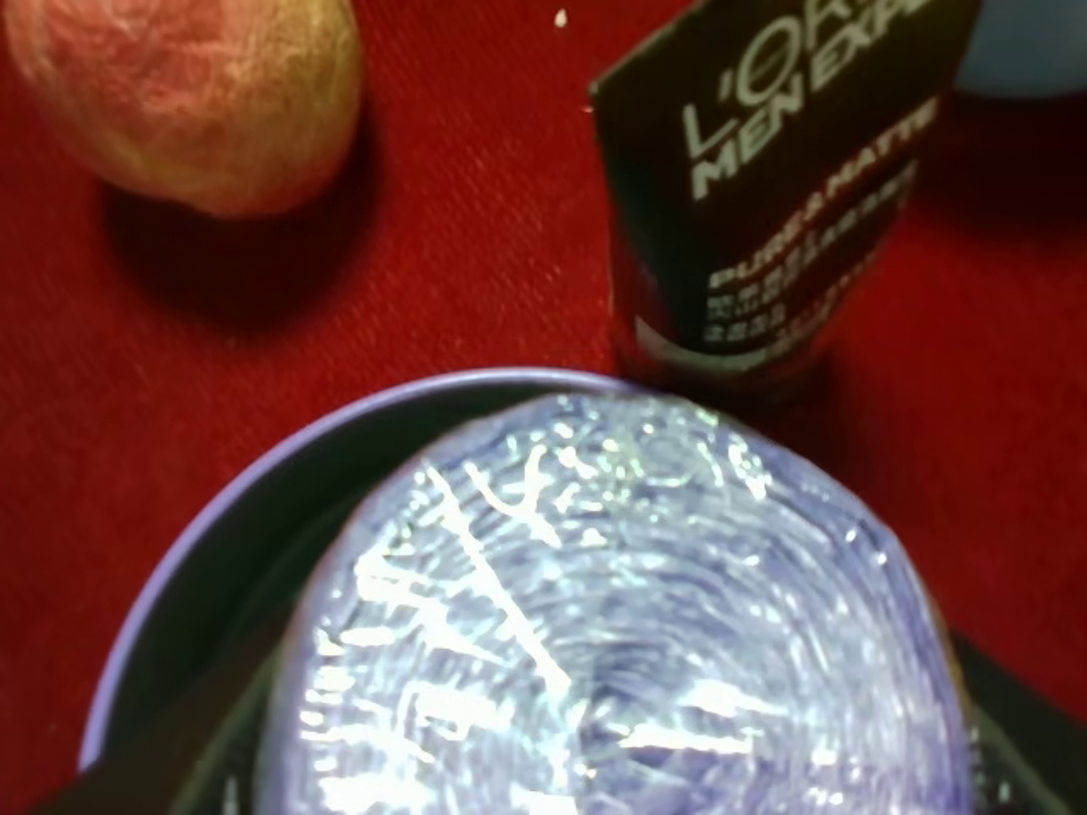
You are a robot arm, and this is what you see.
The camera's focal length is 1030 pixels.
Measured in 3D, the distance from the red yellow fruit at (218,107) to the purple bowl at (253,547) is 3.3 inches.
